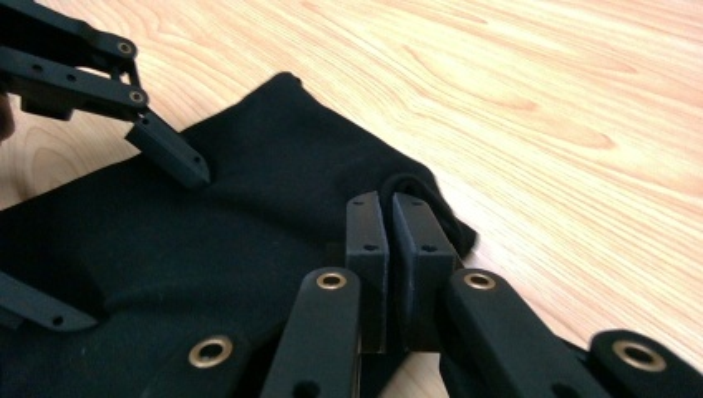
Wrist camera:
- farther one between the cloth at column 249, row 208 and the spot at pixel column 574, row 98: The spot at pixel column 574, row 98.
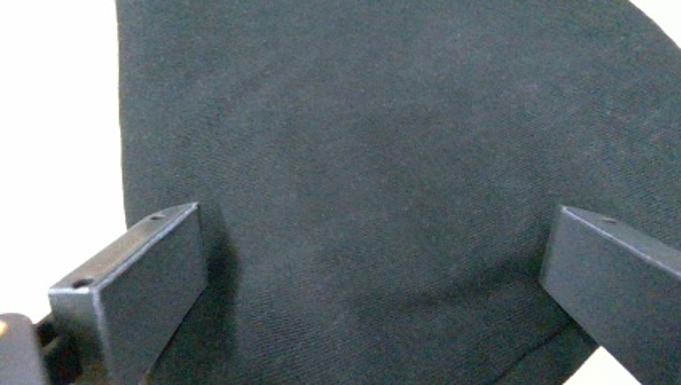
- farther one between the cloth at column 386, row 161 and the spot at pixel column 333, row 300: The cloth at column 386, row 161.
